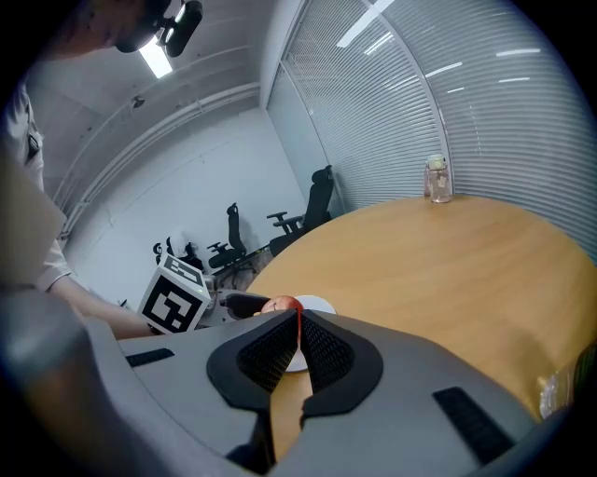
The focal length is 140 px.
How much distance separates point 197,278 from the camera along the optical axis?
5.73 inches

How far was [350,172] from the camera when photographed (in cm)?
117.0

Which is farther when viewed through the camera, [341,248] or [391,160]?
[391,160]

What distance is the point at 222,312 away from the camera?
0.528 ft

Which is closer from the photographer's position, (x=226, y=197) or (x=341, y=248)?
(x=341, y=248)

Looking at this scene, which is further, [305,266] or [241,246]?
[241,246]

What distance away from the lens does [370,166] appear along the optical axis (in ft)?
3.055

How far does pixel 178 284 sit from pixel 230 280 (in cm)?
231.2

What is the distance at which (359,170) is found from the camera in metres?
1.054

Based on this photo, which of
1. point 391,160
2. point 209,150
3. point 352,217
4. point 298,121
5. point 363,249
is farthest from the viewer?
point 209,150

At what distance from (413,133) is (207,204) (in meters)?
2.780

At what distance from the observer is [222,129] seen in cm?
196.3

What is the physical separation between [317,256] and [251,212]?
7.373ft

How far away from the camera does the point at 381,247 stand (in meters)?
0.348

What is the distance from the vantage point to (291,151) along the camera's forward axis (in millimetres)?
2015

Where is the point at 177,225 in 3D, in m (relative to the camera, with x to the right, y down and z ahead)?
(-2.224, -0.220, 2.095)

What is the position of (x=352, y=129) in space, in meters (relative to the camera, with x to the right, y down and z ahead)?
(0.399, -0.826, 0.887)

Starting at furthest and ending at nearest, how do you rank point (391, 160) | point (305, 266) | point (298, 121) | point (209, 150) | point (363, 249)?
point (209, 150)
point (298, 121)
point (391, 160)
point (305, 266)
point (363, 249)

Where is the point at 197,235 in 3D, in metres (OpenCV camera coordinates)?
(-1.860, -0.049, 2.233)

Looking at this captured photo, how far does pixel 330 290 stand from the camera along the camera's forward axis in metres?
0.295

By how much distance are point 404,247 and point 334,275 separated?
193mm

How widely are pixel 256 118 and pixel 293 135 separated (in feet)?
3.495

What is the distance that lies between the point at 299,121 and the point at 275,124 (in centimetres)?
89.7
